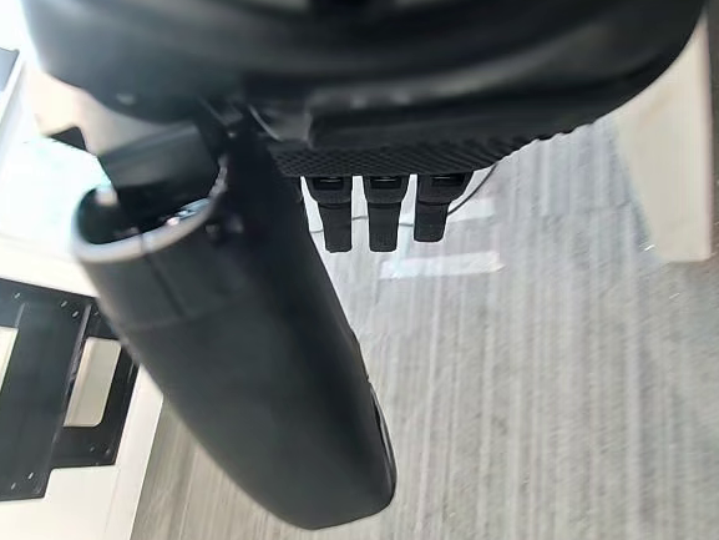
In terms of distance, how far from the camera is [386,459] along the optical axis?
8.4cm

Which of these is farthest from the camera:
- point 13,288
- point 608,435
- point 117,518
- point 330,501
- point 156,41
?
point 117,518

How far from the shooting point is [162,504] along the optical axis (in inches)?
51.29

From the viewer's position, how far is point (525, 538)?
1.936 feet

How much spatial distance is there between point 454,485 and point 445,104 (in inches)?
30.42

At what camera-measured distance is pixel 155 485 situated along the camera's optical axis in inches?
53.60

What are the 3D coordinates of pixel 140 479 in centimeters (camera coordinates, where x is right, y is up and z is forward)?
(-82.2, -78.3, 139.0)

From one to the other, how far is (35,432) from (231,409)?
1257 mm

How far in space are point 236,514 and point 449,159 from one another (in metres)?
1.252

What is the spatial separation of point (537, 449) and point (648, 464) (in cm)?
14.8

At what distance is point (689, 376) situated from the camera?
1.692 feet

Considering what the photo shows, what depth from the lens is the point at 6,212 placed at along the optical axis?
3.994 feet

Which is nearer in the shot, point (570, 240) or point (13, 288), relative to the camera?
point (570, 240)

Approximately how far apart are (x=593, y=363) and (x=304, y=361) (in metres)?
0.666

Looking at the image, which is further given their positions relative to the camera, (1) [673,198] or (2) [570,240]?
(2) [570,240]

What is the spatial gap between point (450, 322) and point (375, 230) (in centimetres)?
66.1

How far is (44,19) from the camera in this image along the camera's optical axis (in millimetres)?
49

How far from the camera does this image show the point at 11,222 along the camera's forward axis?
121.3 cm

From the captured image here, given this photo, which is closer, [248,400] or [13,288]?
[248,400]

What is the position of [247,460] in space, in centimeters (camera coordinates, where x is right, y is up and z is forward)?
(-2.0, -3.4, 6.6)

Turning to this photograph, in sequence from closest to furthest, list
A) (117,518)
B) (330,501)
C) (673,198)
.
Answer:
1. (330,501)
2. (673,198)
3. (117,518)

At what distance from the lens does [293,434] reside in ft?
0.215

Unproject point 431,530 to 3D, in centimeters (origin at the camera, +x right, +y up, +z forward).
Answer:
(13.1, -47.9, 68.8)
